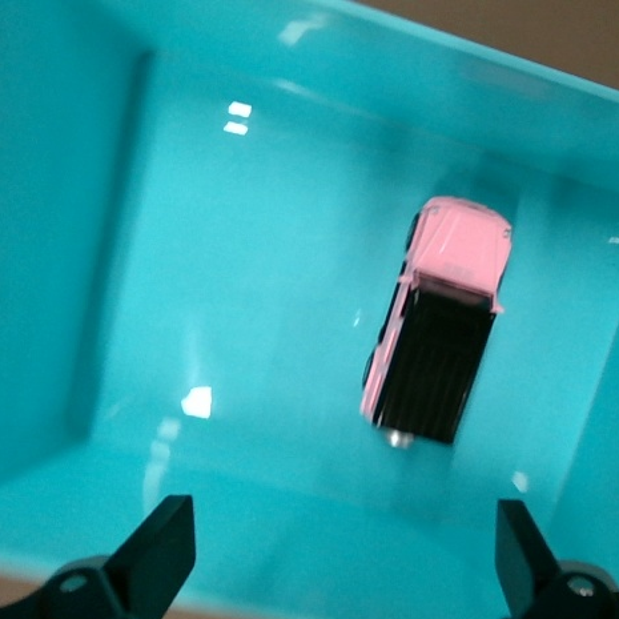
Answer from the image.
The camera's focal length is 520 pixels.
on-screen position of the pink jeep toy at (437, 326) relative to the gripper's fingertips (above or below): above
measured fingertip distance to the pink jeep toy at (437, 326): 10.6 cm
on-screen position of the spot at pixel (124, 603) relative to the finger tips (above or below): below
